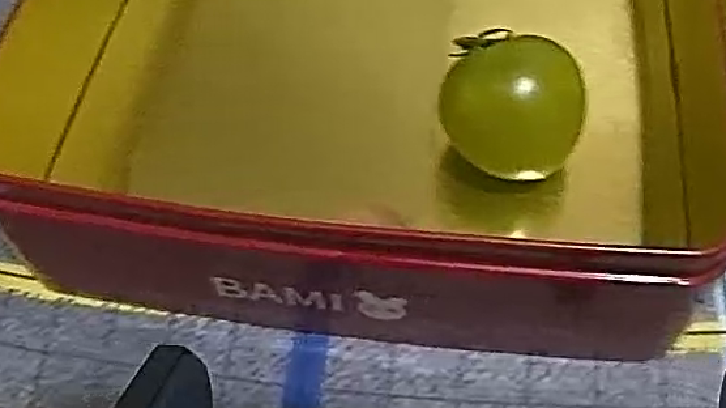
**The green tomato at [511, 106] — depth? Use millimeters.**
188 mm.

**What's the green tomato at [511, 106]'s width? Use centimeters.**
3.6 cm.

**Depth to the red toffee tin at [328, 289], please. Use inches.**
6.5 in.

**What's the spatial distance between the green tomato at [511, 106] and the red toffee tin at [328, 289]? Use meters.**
0.061 m.

